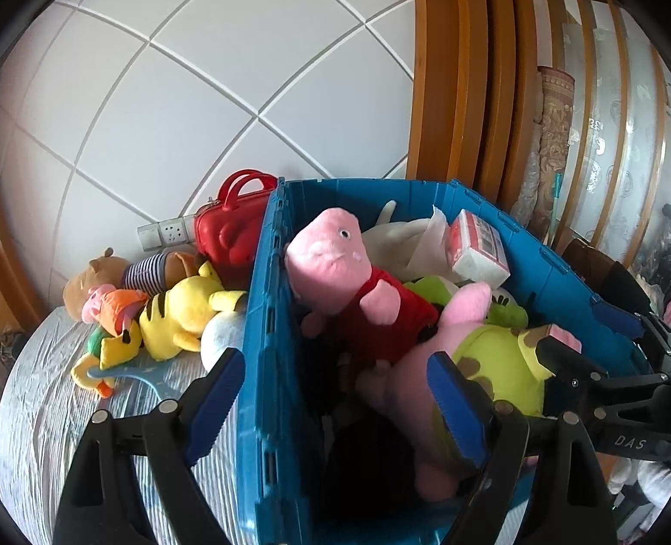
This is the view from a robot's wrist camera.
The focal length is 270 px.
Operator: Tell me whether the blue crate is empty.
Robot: No, it isn't empty
Operator: Depth estimate for the white ball @ (224, 334), please. Reply in plain English.
Robot: It's about 41.2cm away.
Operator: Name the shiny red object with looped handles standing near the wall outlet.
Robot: A red handbag
Operator: Between the red hard-shell toy case @ (231, 227) and the white plush @ (394, 244), which is nearer the lens? Reply in plain English.
Robot: That's the white plush.
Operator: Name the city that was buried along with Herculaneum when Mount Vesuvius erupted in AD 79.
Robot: The city was Pompeii.
Operator: Quick one: the blue plastic folding crate @ (269, 334) nearer the lens than the striped shirt @ (147, 274)?
Robot: yep
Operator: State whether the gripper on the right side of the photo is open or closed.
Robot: The gripper on the right is open.
Operator: Need the farther of the white tiled wall @ (204, 97) and the spot at (477, 290) from the camera. Reply in plain English.
Robot: The white tiled wall @ (204, 97), it's more distant.
